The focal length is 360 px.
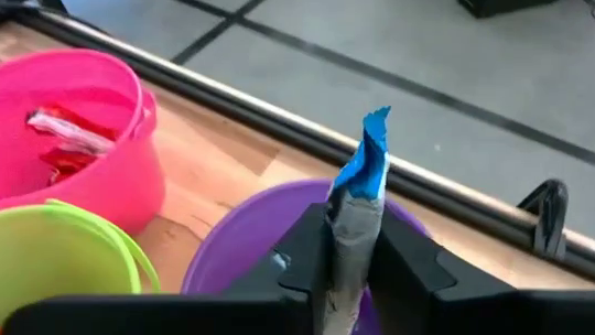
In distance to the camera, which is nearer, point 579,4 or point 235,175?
point 235,175

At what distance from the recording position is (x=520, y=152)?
4.688ft

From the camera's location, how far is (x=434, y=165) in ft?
4.571

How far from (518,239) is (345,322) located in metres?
0.280

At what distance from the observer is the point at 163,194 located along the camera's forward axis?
351 mm

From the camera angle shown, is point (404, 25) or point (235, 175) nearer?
point (235, 175)

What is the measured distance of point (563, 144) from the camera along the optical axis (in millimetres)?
1451

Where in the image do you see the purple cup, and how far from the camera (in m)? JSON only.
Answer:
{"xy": [242, 245], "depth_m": 0.233}

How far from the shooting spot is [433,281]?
0.202 ft

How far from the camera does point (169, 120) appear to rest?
410 mm

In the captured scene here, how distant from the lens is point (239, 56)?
1798 mm

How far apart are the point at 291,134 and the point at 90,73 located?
187 mm

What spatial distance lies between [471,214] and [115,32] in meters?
2.097

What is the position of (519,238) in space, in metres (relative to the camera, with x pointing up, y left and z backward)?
(-0.063, -0.198, -0.309)

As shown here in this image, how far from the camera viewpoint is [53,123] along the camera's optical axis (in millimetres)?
320

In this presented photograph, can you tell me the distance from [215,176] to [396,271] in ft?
1.015

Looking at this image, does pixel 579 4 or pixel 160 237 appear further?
pixel 579 4

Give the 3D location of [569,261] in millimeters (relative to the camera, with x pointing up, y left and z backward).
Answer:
(-80, -231, -292)

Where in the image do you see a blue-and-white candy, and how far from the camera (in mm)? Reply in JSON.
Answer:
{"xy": [360, 203], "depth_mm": 80}
